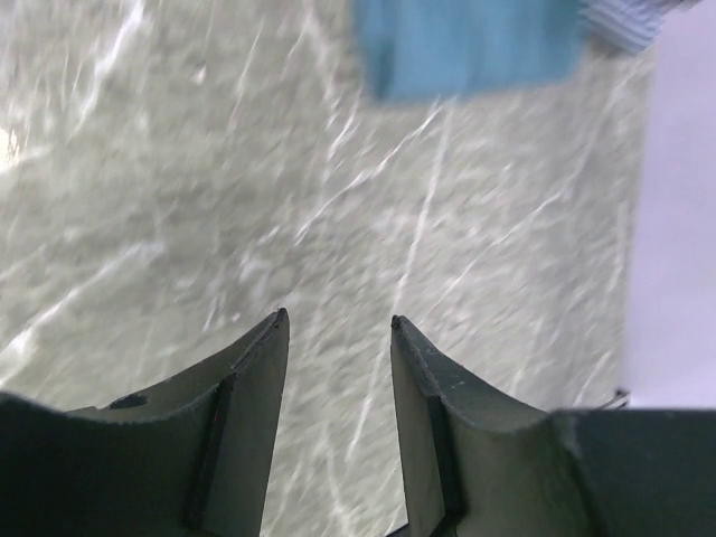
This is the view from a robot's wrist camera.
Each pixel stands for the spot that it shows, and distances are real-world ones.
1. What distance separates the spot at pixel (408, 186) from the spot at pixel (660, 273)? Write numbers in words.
Forty-eight centimetres
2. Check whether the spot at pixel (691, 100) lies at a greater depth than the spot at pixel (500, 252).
Yes
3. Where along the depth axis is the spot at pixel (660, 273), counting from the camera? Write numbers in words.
Sixty-three centimetres
